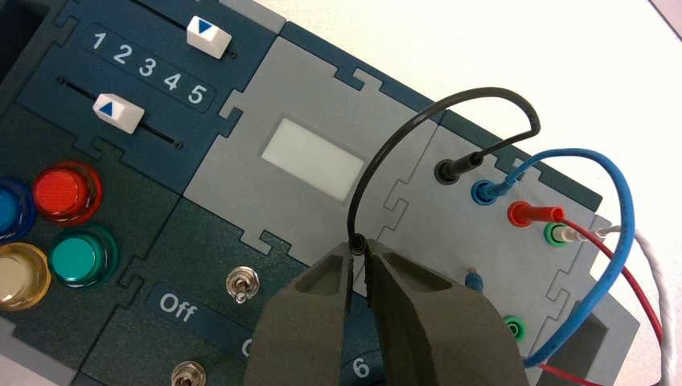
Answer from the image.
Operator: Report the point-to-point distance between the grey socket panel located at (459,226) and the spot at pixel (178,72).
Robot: roughly 0.17 m
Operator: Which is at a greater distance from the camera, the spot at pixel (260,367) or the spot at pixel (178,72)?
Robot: the spot at pixel (178,72)
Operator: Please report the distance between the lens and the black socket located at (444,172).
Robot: roughly 0.17 m
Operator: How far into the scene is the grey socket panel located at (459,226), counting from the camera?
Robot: roughly 0.18 m
